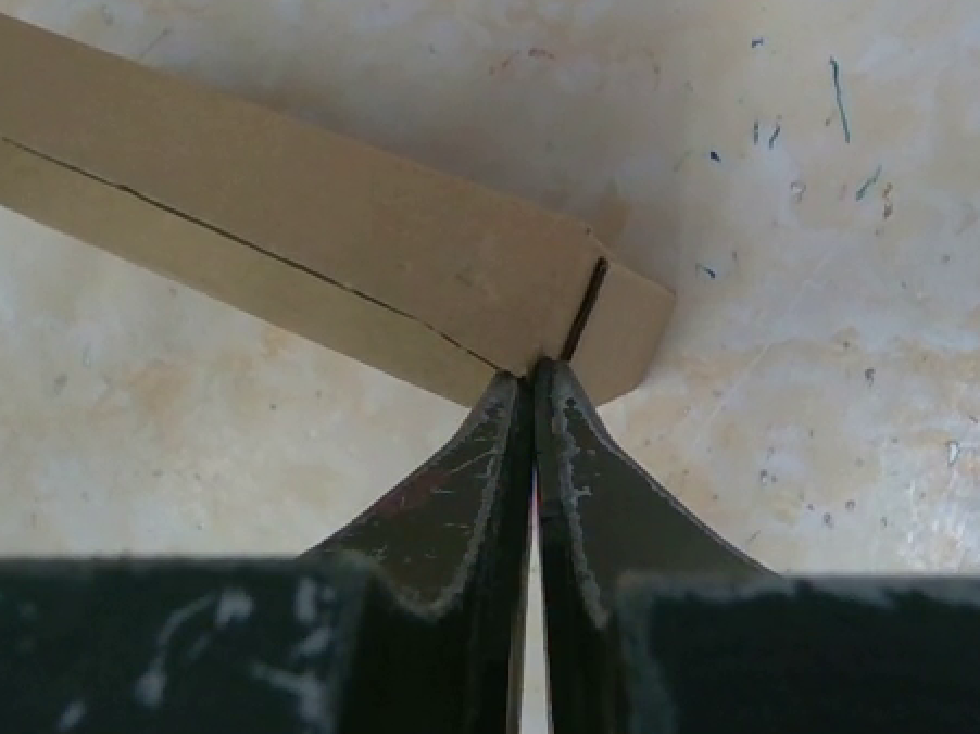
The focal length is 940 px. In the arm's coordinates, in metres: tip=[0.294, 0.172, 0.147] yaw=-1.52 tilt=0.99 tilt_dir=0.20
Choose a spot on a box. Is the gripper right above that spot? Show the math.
Box: pixel (422, 272)
Going straight down, the gripper lands at: (630, 368)
Offset right in the image ≈ -0.017 m
Offset up in the image ≈ 0.017 m
Image right, in the arm's axes = (cos(yaw), sin(yaw)) = (cos(-1.52), sin(-1.52)) = (0.051, -0.999)
Image up, in the arm's axes = (-sin(yaw), cos(yaw)) = (0.999, 0.051)
Move = offset right × image right + offset up × image up = -0.017 × (0.051, -0.999) + 0.017 × (0.999, 0.051) = (0.016, 0.018) m
Target = tip + move = (0.294, 0.172) + (0.016, 0.018) = (0.310, 0.190) m
Length of the move = √(0.016² + 0.018²) = 0.024 m
Lined up (within 0.02 m)? 0.024 ≥ 0.02, so no
